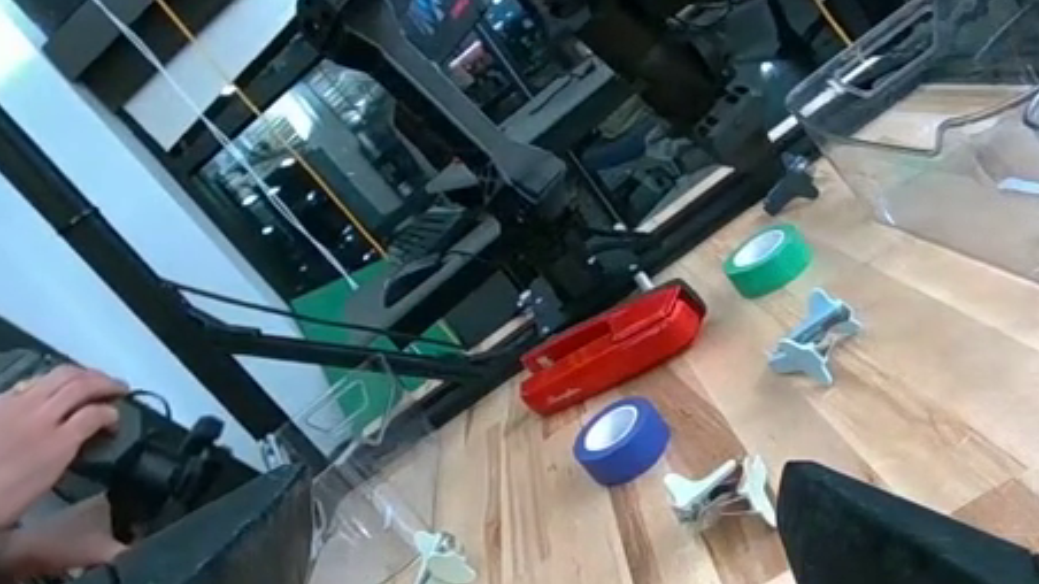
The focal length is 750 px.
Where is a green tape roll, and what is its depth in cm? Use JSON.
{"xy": [766, 260], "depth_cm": 55.1}
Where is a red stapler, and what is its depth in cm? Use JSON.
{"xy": [640, 332], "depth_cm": 58.1}
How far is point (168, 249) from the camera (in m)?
3.466
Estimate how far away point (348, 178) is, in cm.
356.9
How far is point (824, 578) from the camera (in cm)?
9.6
